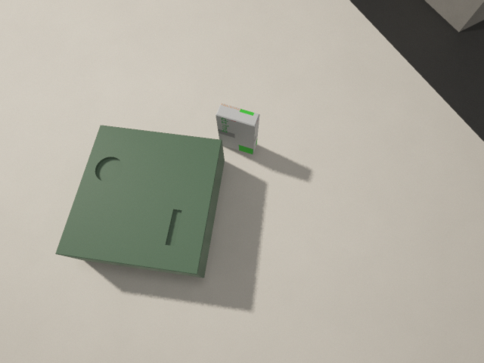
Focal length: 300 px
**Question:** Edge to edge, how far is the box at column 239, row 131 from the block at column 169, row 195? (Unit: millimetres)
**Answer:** 15

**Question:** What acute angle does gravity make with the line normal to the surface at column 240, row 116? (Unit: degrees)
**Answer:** 0

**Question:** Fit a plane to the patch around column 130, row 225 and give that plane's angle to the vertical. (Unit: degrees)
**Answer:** 90

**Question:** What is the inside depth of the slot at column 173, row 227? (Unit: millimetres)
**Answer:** 3

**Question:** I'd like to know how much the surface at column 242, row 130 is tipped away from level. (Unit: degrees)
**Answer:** 90

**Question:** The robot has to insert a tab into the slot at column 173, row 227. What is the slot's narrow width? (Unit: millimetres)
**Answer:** 7

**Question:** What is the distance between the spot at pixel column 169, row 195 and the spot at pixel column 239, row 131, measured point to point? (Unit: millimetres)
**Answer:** 84

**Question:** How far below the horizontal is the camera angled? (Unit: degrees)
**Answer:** 69

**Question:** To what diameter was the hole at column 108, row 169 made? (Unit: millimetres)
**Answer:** 23

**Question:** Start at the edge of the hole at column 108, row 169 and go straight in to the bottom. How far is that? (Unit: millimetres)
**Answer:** 3

